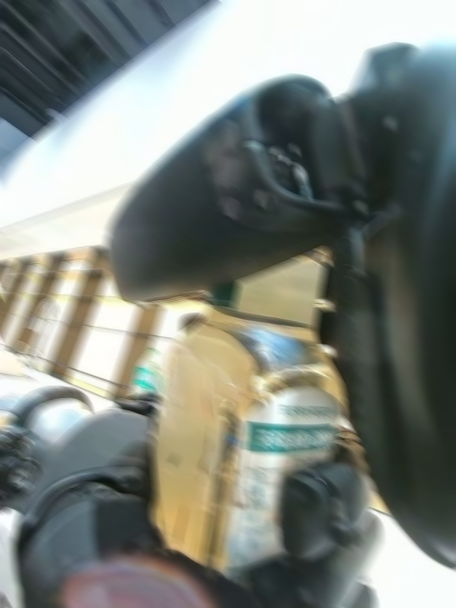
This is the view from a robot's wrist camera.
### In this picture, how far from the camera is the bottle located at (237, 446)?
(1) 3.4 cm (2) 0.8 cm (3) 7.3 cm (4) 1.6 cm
3

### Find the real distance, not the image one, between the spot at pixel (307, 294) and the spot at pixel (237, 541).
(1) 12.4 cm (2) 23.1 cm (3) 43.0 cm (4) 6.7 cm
4

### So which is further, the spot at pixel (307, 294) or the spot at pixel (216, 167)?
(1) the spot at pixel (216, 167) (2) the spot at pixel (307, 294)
2

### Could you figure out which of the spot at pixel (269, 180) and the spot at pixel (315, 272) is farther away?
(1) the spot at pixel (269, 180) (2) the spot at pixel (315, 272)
2

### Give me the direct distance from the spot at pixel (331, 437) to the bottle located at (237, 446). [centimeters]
2.4 cm

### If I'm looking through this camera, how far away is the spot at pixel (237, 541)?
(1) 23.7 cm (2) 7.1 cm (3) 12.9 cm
2

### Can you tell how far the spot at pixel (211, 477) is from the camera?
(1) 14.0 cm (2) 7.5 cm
2

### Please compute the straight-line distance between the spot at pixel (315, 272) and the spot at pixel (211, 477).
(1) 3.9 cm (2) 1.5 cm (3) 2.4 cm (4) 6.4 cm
4

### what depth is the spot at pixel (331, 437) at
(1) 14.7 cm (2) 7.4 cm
2

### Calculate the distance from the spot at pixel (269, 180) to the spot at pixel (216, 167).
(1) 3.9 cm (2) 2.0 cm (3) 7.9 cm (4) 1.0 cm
4

